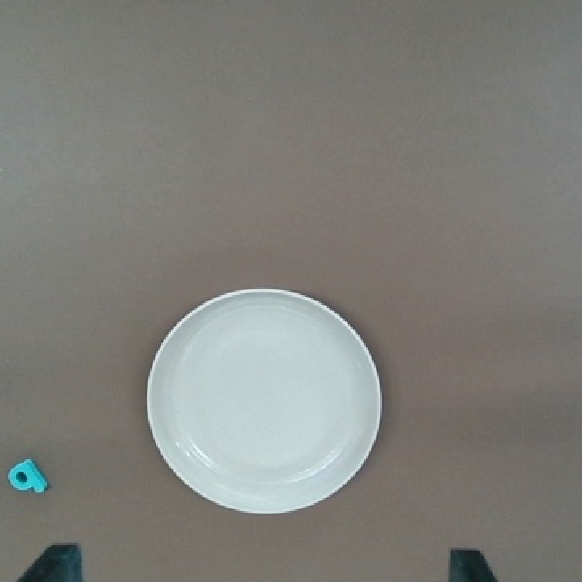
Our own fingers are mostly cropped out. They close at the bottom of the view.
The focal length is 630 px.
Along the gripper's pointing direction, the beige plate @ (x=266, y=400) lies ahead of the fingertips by 38.3cm.
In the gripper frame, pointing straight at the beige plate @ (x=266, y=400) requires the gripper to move down.
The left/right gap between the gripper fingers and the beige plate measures 2.5cm to the left.
